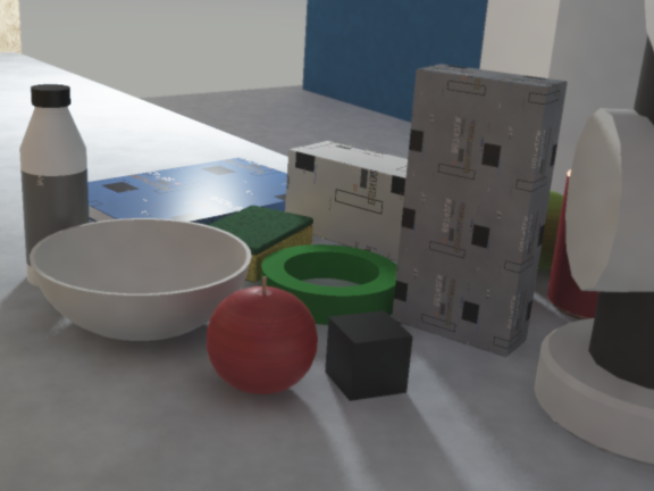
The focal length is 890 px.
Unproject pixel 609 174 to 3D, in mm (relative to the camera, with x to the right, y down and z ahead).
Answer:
(153, -38, 494)

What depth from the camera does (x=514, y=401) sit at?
1.868 feet

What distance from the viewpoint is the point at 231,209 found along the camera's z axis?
33.83 inches

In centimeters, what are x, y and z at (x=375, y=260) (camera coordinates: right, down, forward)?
(3.9, 1.2, 72.4)

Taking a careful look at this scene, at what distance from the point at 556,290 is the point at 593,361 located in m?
0.161

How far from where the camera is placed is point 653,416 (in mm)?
499

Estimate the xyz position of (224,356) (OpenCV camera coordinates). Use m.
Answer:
(-0.062, 0.066, 0.527)

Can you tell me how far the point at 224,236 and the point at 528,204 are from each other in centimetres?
22.8

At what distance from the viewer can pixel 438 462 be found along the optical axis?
498 mm

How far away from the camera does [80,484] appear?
1.483ft

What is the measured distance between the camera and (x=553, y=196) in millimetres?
774

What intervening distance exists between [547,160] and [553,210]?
17.0cm

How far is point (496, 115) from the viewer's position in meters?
0.587

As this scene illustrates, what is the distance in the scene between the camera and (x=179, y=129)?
124.4 centimetres

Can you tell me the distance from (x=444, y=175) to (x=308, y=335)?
6.33 inches

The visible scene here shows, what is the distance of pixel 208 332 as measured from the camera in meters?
0.543

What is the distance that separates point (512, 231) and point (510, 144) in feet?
0.190
